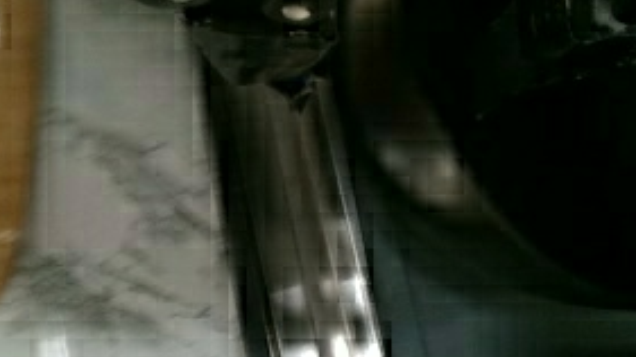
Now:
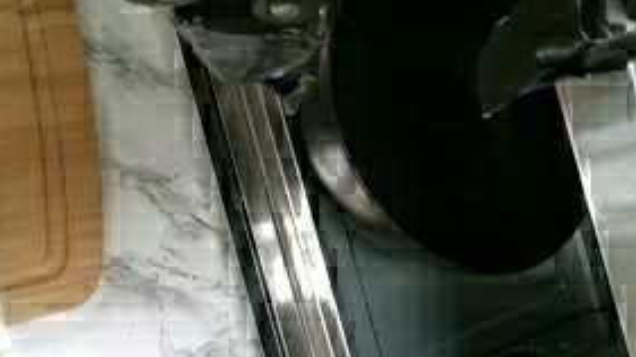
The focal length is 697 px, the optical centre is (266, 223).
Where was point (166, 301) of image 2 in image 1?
[120, 331]
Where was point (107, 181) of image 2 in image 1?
[48, 143]
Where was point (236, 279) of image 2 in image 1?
[231, 305]
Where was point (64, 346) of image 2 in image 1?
out of view
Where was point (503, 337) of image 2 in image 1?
out of view
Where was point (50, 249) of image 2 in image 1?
out of view
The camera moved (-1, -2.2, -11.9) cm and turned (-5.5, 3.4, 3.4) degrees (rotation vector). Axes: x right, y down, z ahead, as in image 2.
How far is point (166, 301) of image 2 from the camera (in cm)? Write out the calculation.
In image 1: (120, 331)
Lens distortion: small
Without the rotation = (120, 331) rotated by (5.5, -3.4, -3.4) degrees = (83, 274)
Shift in x = 83 - 166 = -83 px
Pixels from centre = 83 - 266 = -183 px
Depth = (focal length · move right - pixels from centre · move ahead) / shift = (697 · (-1) - (-183) · (-11.9)) / (-83) = (-697 - 2177.7) / (-83) = -2874.7 / (-83) = 34.6 cm
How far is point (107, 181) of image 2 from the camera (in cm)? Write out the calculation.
In image 1: (48, 143)
Lens distortion: small
Without the rotation = (48, 143) rotated by (5.5, -3.4, -3.4) degrees = (-9, 87)
Shift in x = -9 - 107 = -116 px
Pixels from centre = -9 - 266 = -275 px
Depth = (focal length · move right - pixels from centre · move ahead) / shift = (697 · (-1) - (-275) · (-11.9)) / (-116) = (-697 - 3272.5) / (-116) = -3969.5 / (-116) = 34.2 cm
